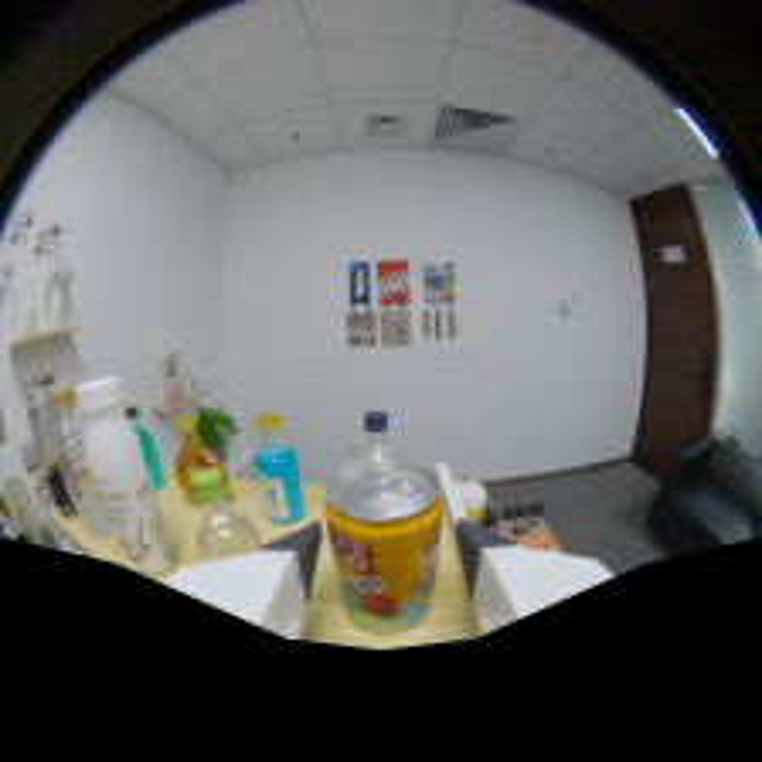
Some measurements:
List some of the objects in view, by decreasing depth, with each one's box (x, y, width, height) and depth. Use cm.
green potted plant: [197, 405, 41, 58], 130.1 cm
white vase: [167, 378, 17, 27], 124.7 cm
teal bottle: [126, 405, 41, 85], 25.8 cm
clear glass bottle: [177, 415, 54, 88], 23.6 cm
clear glass bottle: [350, 412, 45, 47], 22.3 cm
blue liquid bottle: [255, 412, 51, 112], 22.2 cm
clear bottle with green cap: [190, 469, 72, 89], 12.6 cm

